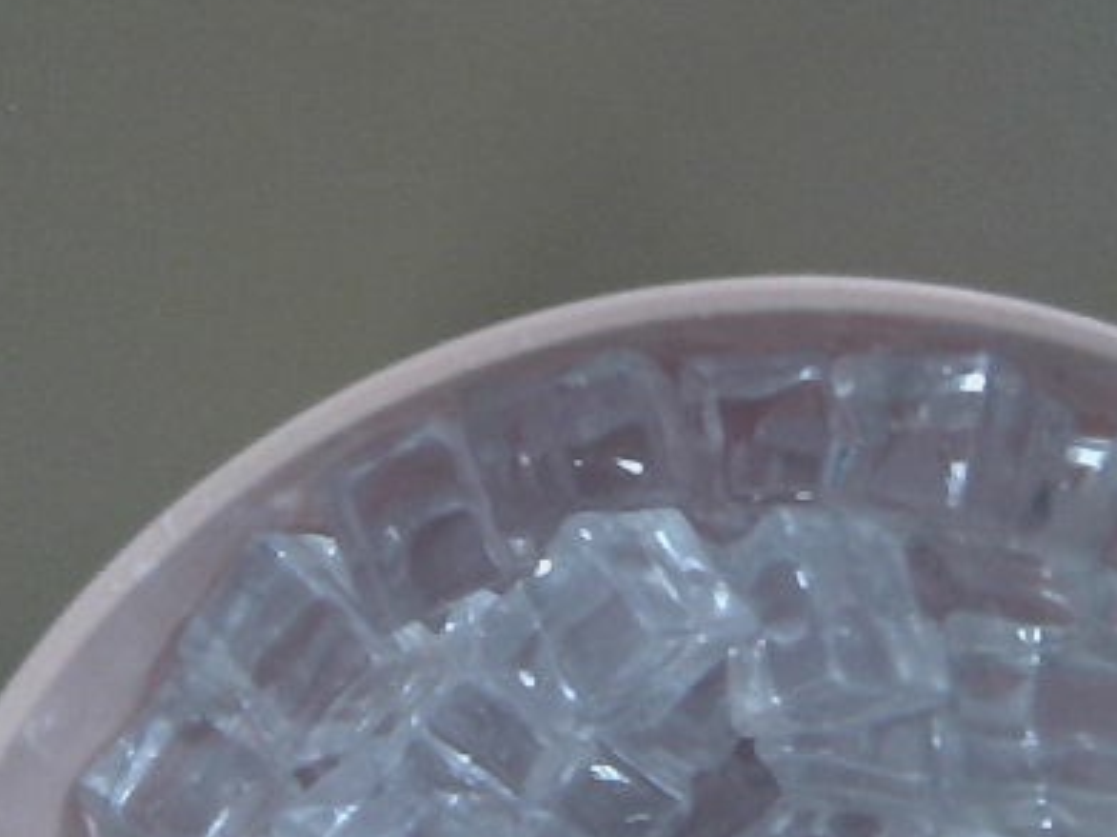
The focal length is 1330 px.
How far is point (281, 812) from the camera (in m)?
0.176
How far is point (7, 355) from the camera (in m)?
0.233
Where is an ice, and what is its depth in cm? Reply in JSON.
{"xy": [847, 652], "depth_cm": 17.2}
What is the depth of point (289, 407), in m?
0.233
